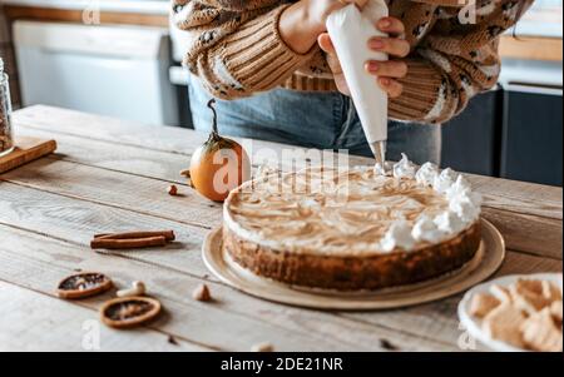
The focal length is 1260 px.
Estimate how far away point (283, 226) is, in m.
1.224
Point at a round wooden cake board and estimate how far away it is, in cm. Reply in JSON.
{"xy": [360, 297], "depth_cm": 117.0}
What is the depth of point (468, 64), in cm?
151.9
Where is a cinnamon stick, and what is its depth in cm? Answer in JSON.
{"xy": [137, 234], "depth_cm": 132.1}
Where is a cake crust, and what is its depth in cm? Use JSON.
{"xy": [352, 263], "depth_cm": 115.7}
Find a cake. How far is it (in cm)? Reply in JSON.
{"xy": [352, 226], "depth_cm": 121.4}
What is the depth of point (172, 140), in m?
1.703
